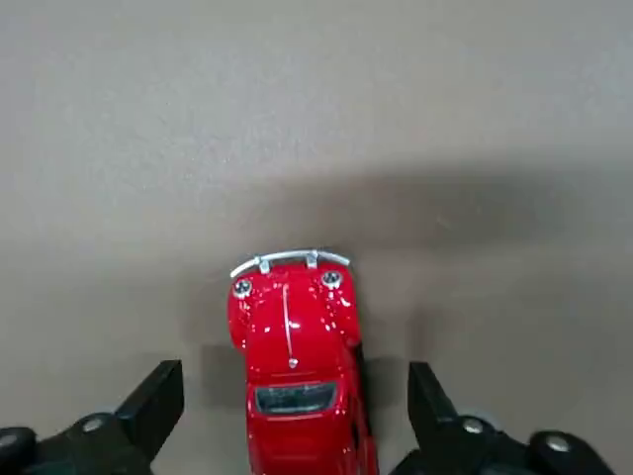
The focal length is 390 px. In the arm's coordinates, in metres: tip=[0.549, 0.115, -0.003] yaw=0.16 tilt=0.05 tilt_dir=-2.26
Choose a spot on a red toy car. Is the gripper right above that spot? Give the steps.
Red toy car: at (295, 356)
Spot straight below the gripper: (297, 367)
Gap right in the image ≈ 0.003 m
Gap up in the image ≈ 0.020 m
Image right, in the arm's axes = (cos(yaw), sin(yaw)) = (cos(0.16), sin(0.16)) = (0.987, 0.159)
Image up, in the arm's axes = (-sin(yaw), cos(yaw)) = (-0.159, 0.987)
Move = gap right × image right + gap up × image up = 0.003 × (0.987, 0.159) + 0.020 × (-0.159, 0.987) = (0.000, 0.020) m
New position = tip + move = (0.549, 0.115) + (0.000, 0.020) = (0.549, 0.135) m
Distance to move = √(0.000² + 0.020²) = 0.02000 m
Lined up (within 0.02 m)? 0.02000 ≥ 0.02, so no
